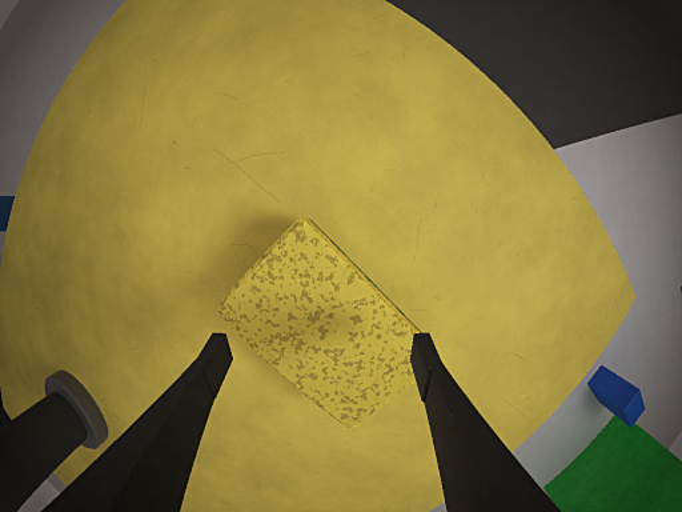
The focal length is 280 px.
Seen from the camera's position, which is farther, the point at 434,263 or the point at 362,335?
the point at 434,263

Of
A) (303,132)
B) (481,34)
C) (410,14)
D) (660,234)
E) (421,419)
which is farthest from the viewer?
(660,234)

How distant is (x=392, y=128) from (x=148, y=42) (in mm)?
198

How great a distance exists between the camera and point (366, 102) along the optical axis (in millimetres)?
144

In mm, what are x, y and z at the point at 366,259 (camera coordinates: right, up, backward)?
(14, -2, -155)

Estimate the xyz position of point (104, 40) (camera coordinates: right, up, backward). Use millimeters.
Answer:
(-208, 189, -135)

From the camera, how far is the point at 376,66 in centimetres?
14.0

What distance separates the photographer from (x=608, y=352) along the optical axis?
896 millimetres

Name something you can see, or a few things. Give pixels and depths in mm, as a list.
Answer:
- sponge [323, 324]: 128 mm

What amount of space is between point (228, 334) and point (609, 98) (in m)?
0.612

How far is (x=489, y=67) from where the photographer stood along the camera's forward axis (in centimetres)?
45.7

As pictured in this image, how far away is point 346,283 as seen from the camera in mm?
125

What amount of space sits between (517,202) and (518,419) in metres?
0.167

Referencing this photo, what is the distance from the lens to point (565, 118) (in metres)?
0.398

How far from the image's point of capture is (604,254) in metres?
0.151

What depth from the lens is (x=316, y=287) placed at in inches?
4.94

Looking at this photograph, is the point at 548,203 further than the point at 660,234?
No

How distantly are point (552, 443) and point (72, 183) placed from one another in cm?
186.4
